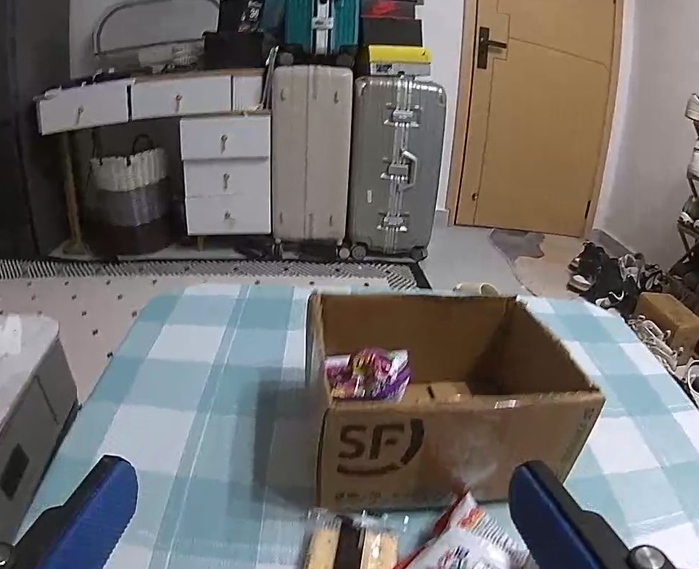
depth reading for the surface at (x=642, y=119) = 8 feet.
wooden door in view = Yes.
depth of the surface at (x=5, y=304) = 5 feet.
